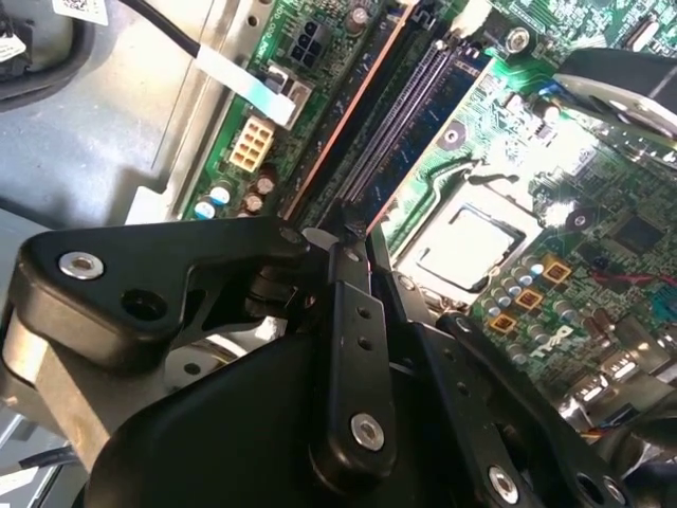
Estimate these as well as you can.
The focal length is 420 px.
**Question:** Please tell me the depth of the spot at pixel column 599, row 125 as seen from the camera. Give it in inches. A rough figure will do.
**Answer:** 6 in

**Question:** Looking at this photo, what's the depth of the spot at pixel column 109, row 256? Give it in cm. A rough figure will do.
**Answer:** 8 cm

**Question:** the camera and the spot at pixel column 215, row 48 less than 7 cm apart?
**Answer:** no

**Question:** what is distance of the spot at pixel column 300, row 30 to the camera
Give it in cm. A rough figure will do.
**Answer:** 14 cm

